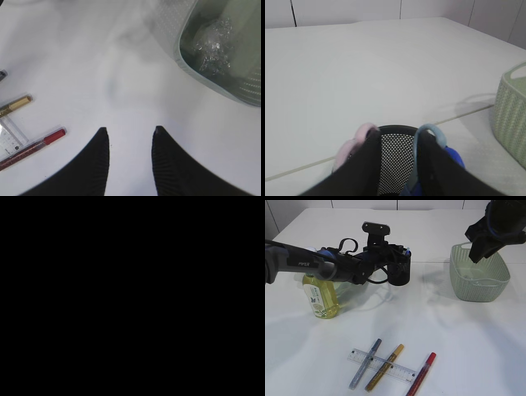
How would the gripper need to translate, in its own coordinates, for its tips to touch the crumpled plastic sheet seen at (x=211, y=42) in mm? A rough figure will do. right by 125, up by 14 and forward by 196
